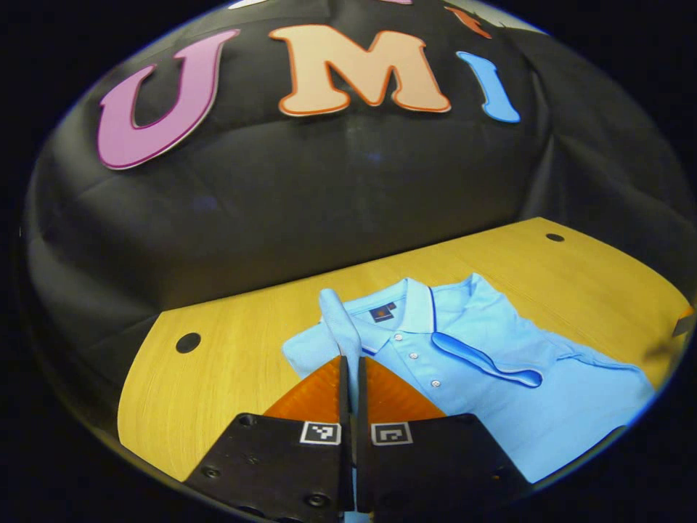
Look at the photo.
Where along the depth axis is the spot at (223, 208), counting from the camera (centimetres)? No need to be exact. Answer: about 33 centimetres
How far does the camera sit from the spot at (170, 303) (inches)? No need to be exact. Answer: about 15 inches
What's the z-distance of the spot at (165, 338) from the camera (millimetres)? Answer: about 302 millimetres
